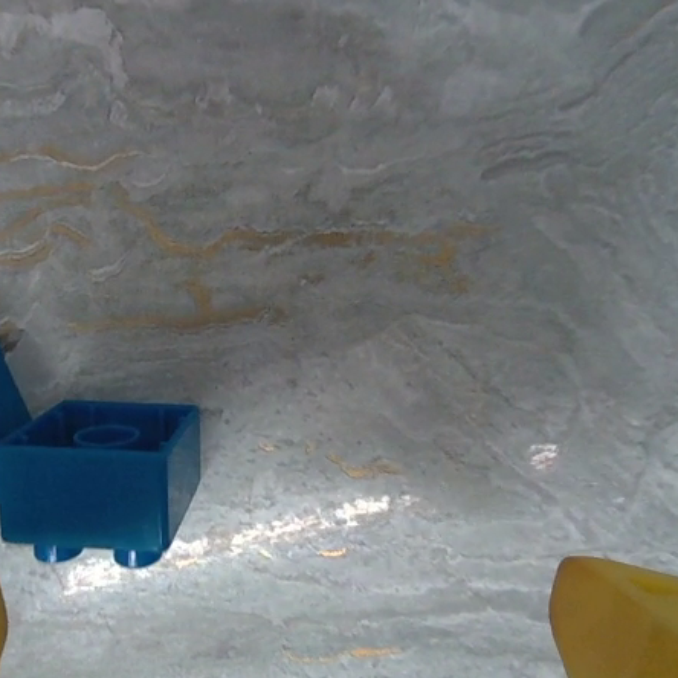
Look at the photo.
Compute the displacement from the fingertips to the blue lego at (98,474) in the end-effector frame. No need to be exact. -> 3 centimetres to the left, 1 centimetre up and 2 centimetres forward
